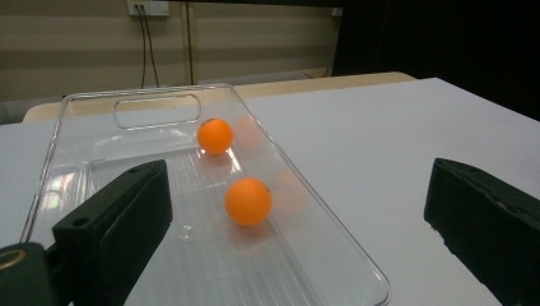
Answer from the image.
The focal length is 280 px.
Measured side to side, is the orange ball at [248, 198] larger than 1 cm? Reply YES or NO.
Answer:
YES
